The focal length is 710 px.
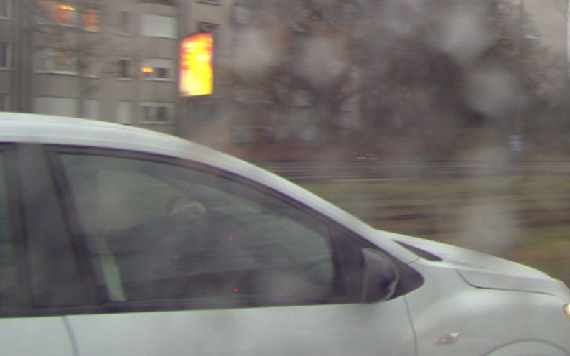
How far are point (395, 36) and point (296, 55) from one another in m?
6.30

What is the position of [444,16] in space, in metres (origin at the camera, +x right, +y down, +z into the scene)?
(7.98, -7.76, 34.39)

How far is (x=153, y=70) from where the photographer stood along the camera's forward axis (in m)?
49.0

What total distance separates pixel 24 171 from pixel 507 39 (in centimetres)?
3989

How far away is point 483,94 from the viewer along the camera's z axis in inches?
1775

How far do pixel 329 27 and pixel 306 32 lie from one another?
1387mm

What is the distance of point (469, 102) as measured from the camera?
44.1m

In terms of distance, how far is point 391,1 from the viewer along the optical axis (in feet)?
105

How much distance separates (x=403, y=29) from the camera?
33.5 m

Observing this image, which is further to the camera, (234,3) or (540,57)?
(234,3)

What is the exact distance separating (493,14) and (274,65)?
11.3 m

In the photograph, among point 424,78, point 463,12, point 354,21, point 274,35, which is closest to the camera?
point 274,35

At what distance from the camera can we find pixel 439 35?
3919cm

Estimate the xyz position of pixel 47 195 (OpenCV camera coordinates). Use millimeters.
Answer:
(-673, 45, 2093)

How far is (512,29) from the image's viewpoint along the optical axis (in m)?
35.2

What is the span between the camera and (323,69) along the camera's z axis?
34.8 meters

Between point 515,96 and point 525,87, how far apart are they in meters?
4.93

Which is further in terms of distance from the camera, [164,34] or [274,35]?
[164,34]

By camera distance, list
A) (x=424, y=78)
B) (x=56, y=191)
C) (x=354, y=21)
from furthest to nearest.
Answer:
1. (x=424, y=78)
2. (x=354, y=21)
3. (x=56, y=191)

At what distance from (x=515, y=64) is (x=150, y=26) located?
2525 centimetres

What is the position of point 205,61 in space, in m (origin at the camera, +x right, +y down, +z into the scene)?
(-3.28, -4.71, 29.75)

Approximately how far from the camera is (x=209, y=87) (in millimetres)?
29903

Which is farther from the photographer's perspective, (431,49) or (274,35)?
(431,49)
